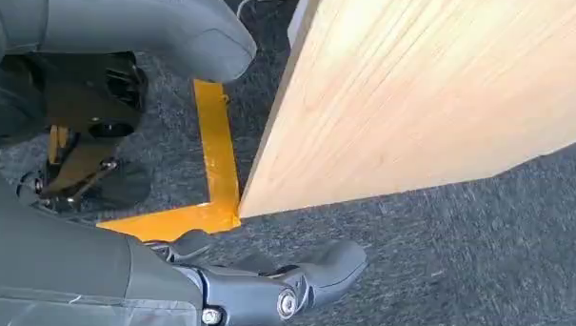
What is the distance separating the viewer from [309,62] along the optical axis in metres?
0.294

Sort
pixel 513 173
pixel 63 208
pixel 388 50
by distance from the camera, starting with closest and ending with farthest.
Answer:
pixel 388 50 < pixel 63 208 < pixel 513 173

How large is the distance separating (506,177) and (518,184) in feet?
0.097

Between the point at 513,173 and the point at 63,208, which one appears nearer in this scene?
the point at 63,208

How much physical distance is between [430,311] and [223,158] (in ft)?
1.607

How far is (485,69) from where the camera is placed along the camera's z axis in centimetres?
37.6

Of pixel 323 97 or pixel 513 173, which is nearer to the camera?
pixel 323 97

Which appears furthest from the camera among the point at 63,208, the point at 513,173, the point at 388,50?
the point at 513,173

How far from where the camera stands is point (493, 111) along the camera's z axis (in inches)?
19.52

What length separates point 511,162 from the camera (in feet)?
2.724

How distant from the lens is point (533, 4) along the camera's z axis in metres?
0.291

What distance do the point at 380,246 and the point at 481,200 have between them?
0.875ft

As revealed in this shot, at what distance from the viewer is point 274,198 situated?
2.244ft

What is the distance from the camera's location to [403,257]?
2.710 ft

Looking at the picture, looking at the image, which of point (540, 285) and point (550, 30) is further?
point (540, 285)

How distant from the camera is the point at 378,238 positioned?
82.7cm

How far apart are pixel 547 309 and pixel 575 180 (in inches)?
12.82

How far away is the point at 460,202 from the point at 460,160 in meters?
0.224

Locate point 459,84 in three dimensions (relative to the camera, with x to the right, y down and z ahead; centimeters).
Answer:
(16.0, -7.4, 39.8)

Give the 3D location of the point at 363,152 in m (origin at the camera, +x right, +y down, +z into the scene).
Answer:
(0.096, -0.014, 0.541)

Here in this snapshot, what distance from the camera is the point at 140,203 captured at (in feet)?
2.444

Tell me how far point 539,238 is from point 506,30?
2.480 ft

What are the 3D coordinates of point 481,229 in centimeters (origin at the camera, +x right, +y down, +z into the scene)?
(40.0, 13.8, 89.3)
